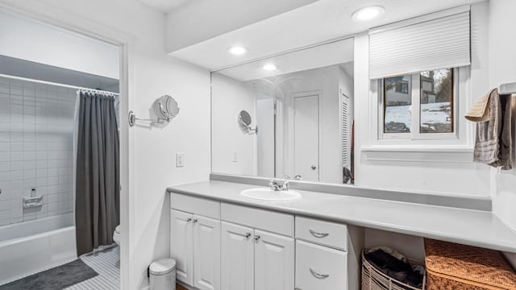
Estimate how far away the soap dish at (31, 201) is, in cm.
295.1
